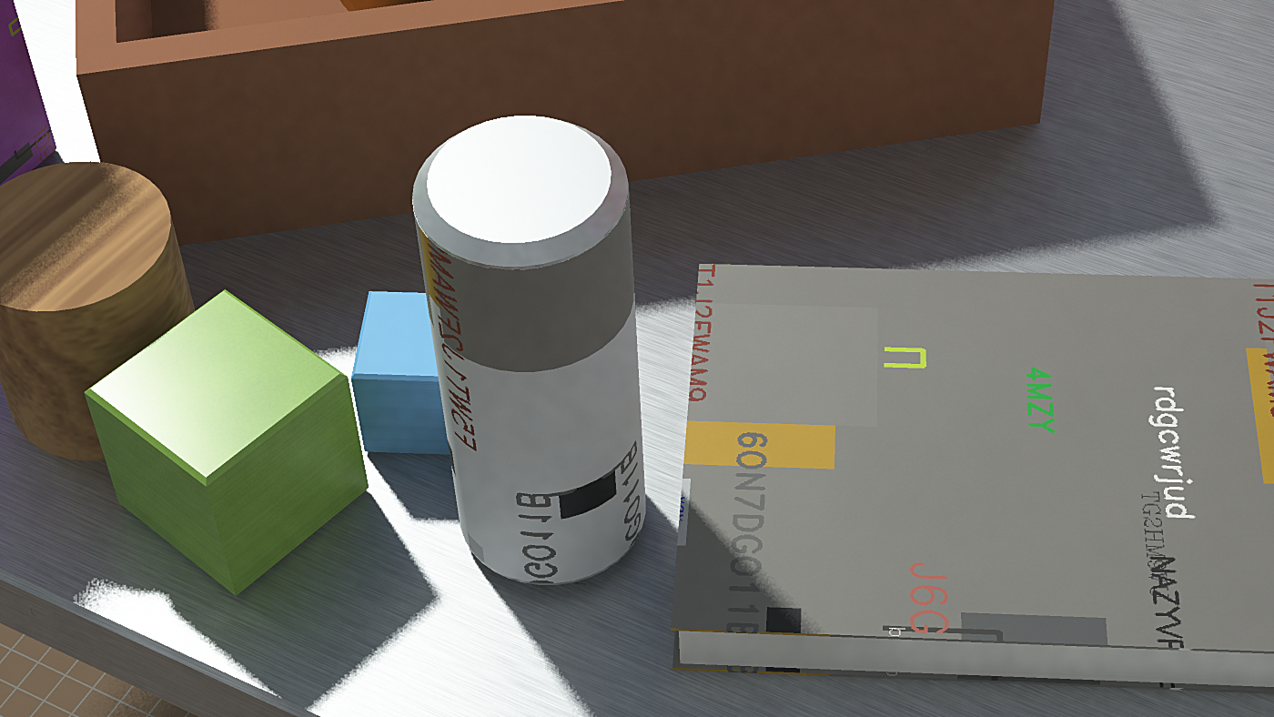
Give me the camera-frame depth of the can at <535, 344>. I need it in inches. 23.0 in
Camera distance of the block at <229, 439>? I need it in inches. 25.0 in
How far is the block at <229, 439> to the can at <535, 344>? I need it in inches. 4.0 in
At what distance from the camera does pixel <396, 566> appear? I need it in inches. 26.4 in
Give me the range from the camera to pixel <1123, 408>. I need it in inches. 26.5 in
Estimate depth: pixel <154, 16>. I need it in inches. 32.8 in
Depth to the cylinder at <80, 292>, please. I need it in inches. 25.9 in
